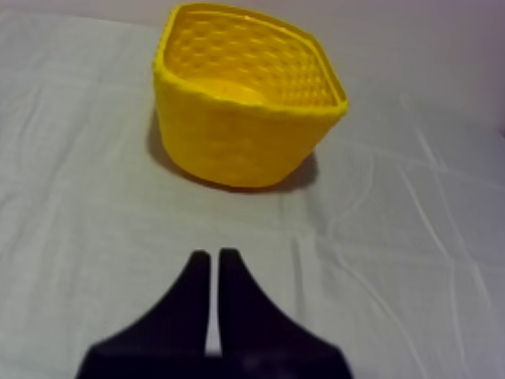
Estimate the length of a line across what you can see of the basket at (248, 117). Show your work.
Physical size ≈ 15.6 cm
Opposite edges: (154, 70), (329, 128)
Size in the image = √((329 − 154)² + (128 − 70)²) = 184 px
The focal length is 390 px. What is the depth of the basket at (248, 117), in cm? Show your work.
Distance from the camera = focal length × physical size ÷ size in the image = 390 × 15.6 ÷ 184 = 33.1 cm
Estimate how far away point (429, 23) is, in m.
0.571
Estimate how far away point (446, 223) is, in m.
0.429
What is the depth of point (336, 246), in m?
0.361
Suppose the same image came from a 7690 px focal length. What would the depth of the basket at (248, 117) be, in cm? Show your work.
Distance from the camera = focal length × physical size ÷ size in the image = 7690 × 15.6 ÷ 184 = 652.0 cm
